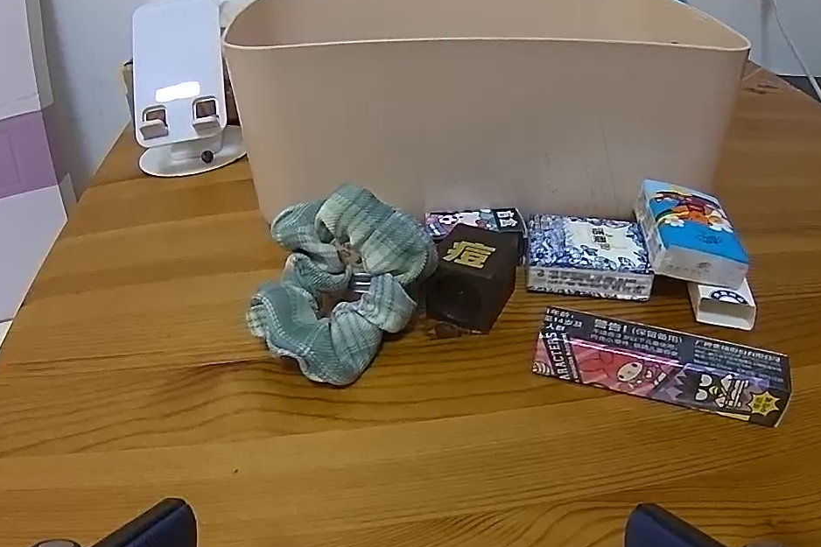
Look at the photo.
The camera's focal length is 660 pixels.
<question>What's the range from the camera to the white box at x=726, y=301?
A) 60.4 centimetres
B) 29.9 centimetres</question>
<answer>B</answer>
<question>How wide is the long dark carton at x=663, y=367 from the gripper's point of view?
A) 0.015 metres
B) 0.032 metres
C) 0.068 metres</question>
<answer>B</answer>
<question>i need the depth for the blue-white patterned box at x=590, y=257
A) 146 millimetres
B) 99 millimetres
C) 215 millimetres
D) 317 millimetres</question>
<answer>D</answer>
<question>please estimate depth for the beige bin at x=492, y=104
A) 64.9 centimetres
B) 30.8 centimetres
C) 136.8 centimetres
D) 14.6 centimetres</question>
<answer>B</answer>
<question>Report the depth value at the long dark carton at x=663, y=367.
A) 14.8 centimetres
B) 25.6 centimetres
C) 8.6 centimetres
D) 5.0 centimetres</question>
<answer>B</answer>
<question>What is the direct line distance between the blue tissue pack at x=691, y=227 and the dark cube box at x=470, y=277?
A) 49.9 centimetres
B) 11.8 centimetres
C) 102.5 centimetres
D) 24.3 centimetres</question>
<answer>B</answer>
